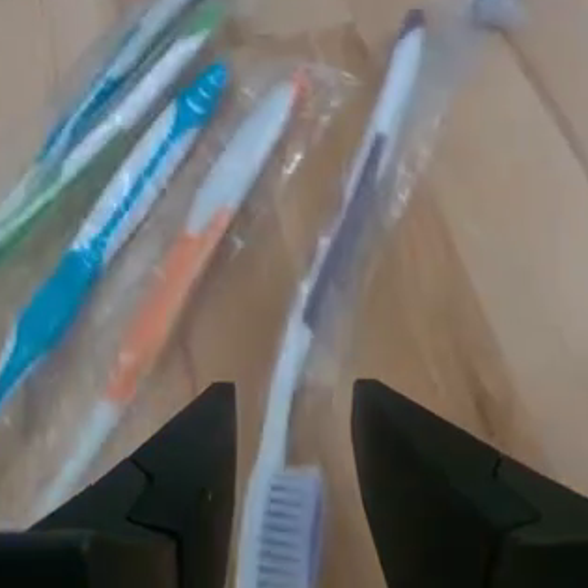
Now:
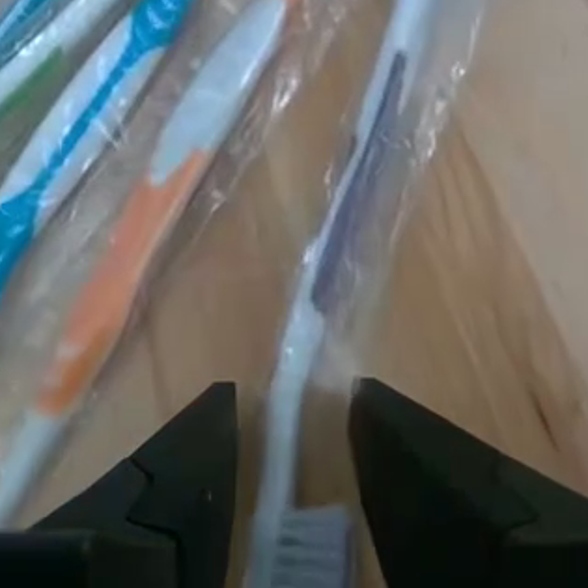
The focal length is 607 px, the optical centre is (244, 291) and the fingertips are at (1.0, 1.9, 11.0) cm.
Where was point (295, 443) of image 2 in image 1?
[286, 430]
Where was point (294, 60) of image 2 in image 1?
[298, 139]
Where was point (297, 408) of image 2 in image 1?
[289, 401]
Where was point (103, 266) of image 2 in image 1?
[152, 295]
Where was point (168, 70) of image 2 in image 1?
[203, 143]
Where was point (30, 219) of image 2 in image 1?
[98, 259]
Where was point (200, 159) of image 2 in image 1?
[226, 215]
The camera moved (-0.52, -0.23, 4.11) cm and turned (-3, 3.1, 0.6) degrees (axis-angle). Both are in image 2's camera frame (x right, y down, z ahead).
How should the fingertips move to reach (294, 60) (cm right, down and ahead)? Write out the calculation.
In image 1: (298, 139)
Lens distortion: small
With the camera's turn undone = (298, 139) rotated by (3, -3.1, -0.6) degrees = (264, 105)
Disparity in y = 105 - 60 = 45 px
Pixels from centre = 105 - 291 = -186 px
Depth = (focal length * move down - pixels from centre * move ahead) / disparity = (607 * (-0.23) - (-186) * 4.11) / 45 = (-139.61 - (-764.46)) / 45 = 624.85 / 45 = 13.9 cm
Right of the camera = (x - centre x) * depth / focal length = (294 - 244) * 13.9 / 607 = 1.1 cm
Down from the camera = (y - centre y) * depth / focal length = (60 - 291) * 13.9 / 607 = -5.3 cm
Offset = (right, down, depth) - fingertips = (1.1, -5.3, 13.9) - (1.0, 1.9, 11.0) = (0.1, -7.2, 2.9) cm
Between the fingers? no
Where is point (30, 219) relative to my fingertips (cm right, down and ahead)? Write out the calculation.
In image 1: (98, 259)
Lens distortion: small
With the camera's turn undone = (98, 259) rotated by (3, -3.1, -0.6) degrees = (62, 228)
Disparity in x = 62 - 30 = 32 px
Pixels from centre = 62 - 244 = -182 px
Depth = (focal length * move right - pixels from centre * move ahead) / disparity = (607 * (-0.52) - (-182) * 4.11) / 32 = (-315.64 - (-748.02)) / 32 = 432.38 / 32 = 13.5 cm
Right of the camera = (x - centre x) * depth / focal length = (30 - 244) * 13.5 / 607 = -4.8 cm
Down from the camera = (y - centre y) * depth / focal length = (219 - 291) * 13.5 / 607 = -1.6 cm
Offset = (right, down, depth) - fingertips = (-4.8, -1.6, 13.5) - (1.0, 1.9, 11.0) = (-5.8, -3.5, 2.5) cm
Between the fingers? no
